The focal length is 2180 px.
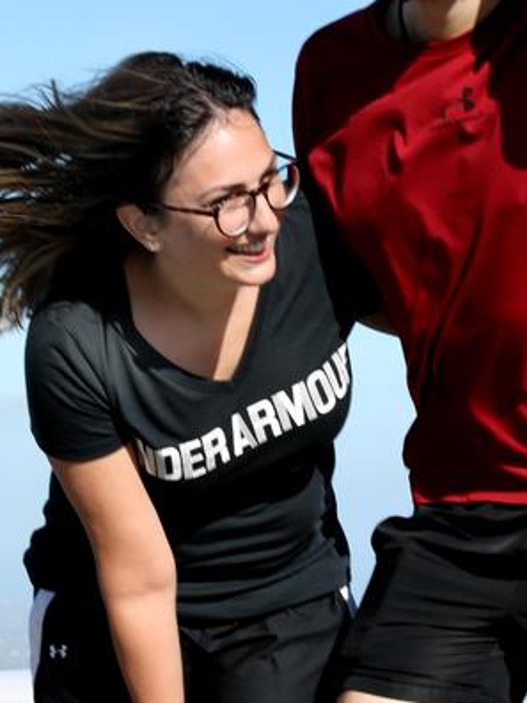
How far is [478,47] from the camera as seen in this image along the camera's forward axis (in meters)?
3.46

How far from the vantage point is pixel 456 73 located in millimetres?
3434

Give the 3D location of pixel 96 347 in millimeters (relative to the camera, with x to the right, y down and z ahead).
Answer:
(-278, -7, 3649)

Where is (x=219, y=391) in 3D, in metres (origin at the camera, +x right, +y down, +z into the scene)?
(-0.07, 0.07, 3.67)

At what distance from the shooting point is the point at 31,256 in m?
3.79

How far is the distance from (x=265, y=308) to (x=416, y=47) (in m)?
0.52

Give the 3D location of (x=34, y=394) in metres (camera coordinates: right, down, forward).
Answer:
(-0.38, 0.07, 3.65)

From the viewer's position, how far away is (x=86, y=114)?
373cm

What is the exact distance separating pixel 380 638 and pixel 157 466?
1.65ft

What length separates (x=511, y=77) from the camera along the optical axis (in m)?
3.40

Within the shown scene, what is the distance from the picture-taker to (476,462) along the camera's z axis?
11.4ft

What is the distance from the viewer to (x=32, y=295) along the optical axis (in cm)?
382

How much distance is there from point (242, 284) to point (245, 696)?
28.1 inches

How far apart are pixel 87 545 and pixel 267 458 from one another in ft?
1.26

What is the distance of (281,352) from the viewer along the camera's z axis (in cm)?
372

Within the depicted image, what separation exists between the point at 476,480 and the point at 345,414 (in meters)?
0.42

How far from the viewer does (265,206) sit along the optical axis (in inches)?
140

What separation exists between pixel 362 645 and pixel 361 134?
0.82 metres
